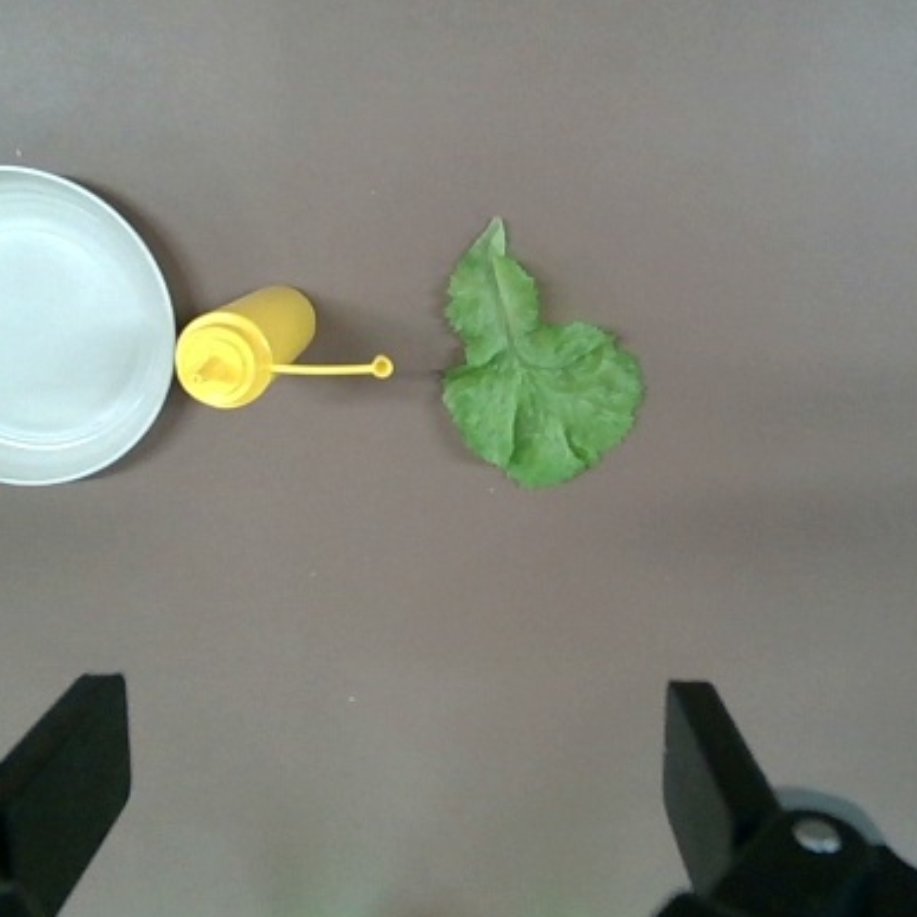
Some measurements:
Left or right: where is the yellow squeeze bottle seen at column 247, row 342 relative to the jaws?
Left
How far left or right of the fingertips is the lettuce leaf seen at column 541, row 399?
6.3 cm to the right
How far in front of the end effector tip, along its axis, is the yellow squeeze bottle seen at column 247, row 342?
27.9 cm
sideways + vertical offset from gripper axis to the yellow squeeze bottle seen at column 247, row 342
9.0 cm to the left, then 4.0 cm up
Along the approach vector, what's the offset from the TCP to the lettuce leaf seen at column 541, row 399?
41.8 cm
